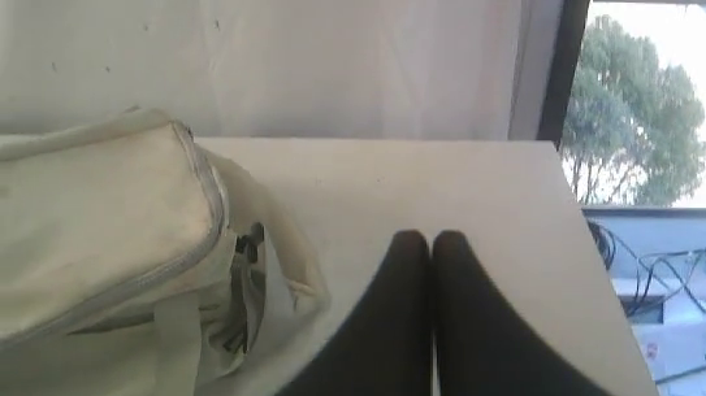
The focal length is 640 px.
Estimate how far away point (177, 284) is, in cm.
58.7
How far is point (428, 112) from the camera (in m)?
1.007
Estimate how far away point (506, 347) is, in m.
0.078
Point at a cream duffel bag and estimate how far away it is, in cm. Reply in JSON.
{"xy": [139, 236], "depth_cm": 61.0}
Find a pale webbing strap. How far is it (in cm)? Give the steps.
Location: (177, 325)
Edges: (156, 375), (196, 376)
Size in the image = sqrt((196 - 156)**2 + (376 - 375)**2) = 40 px
Real size ~ 3.5 cm
Depth = focal length * real size / size in the image = 640 * 3.5 / 40 = 56.0 cm
